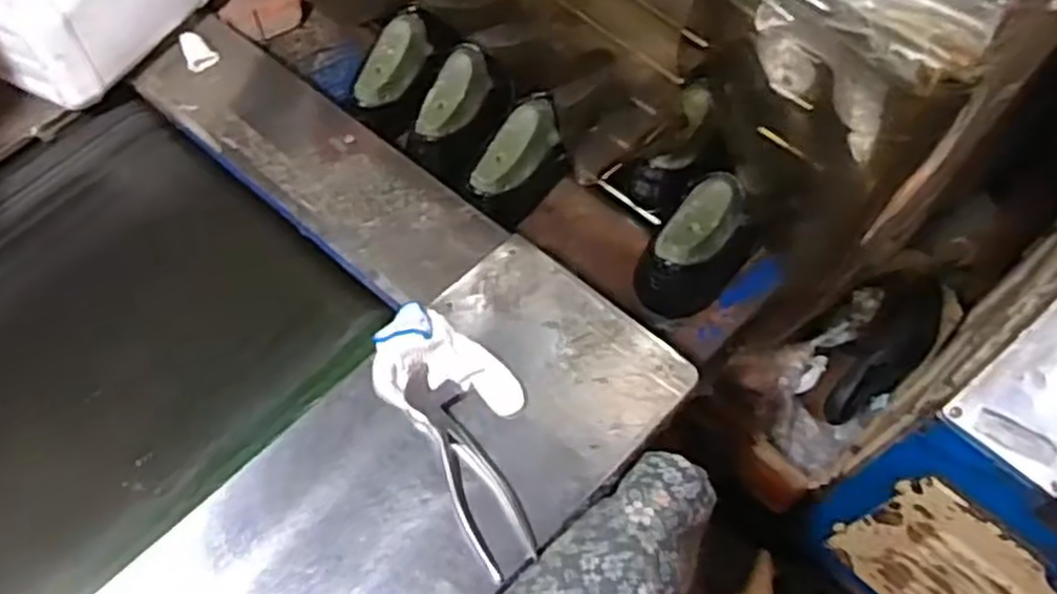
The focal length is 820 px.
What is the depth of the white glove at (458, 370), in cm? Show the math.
Endpoints: (390, 321), (515, 415)
Real span ≈ 13.4 cm
Apparent span = √((515 - 390)² + (415 - 321)²) = 156 px
Depth = focal length · real span / apparent span = 820 · 13.4 / 156 = 70.4 cm
